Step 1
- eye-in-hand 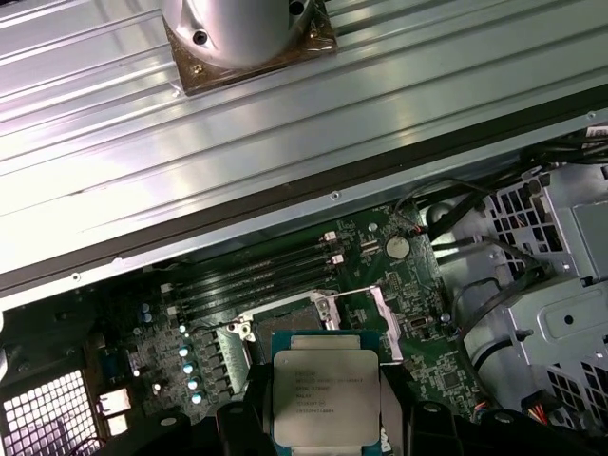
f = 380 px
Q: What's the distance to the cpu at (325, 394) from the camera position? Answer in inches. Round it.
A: 6 in
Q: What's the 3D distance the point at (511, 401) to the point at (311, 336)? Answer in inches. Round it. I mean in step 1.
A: 11 in
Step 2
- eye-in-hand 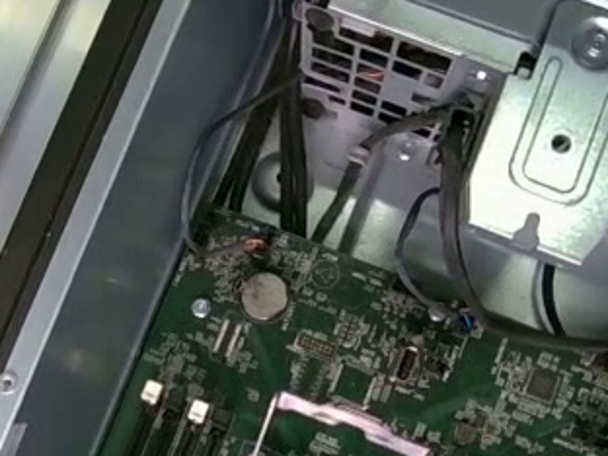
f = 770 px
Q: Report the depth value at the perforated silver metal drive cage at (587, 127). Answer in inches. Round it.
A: 10 in
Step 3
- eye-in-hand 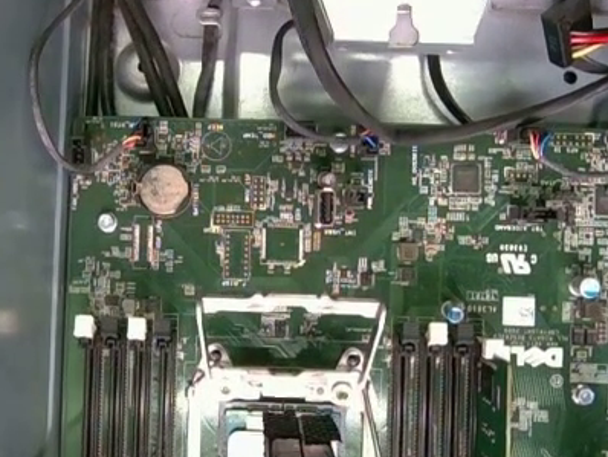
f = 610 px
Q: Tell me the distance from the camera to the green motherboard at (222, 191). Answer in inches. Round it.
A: 10 in
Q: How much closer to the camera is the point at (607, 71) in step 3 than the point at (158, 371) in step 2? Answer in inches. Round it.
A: 3 in
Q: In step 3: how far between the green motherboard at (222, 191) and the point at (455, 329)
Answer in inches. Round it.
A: 4 in
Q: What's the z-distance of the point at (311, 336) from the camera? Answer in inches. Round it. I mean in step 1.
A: 6 in
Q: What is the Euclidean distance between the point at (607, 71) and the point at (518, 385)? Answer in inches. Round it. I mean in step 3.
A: 5 in
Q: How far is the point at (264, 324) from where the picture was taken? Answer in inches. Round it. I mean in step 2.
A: 13 in
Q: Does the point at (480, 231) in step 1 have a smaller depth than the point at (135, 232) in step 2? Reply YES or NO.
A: NO
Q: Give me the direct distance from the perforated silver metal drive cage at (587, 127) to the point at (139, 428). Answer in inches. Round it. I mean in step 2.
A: 8 in
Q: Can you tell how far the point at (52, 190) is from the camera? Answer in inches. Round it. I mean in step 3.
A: 9 in
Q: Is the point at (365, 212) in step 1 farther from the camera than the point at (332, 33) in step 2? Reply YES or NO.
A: YES
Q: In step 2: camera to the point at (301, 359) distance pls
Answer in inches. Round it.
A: 13 in
